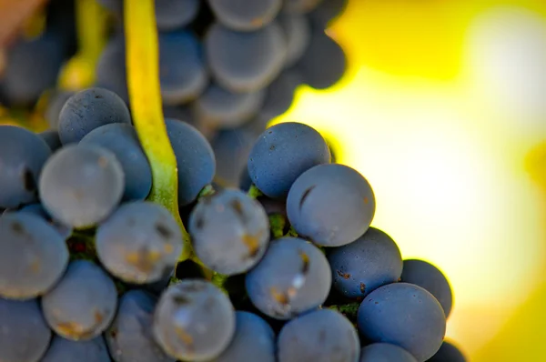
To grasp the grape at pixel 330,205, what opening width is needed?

1.4 cm

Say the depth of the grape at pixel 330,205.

15.0 cm

